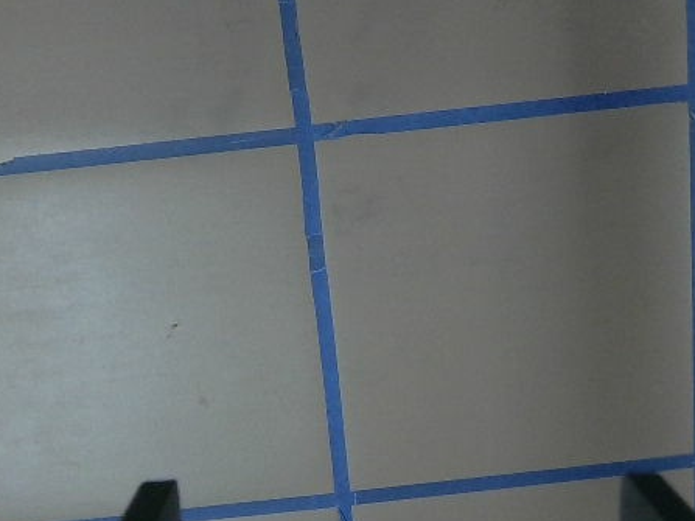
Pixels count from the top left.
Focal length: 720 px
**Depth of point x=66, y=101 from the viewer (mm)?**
427

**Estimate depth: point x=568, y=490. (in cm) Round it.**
49

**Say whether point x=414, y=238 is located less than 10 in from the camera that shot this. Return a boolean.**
False

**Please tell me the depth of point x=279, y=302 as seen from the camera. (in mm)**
457

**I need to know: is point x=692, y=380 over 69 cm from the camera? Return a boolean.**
False

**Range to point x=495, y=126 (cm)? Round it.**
44

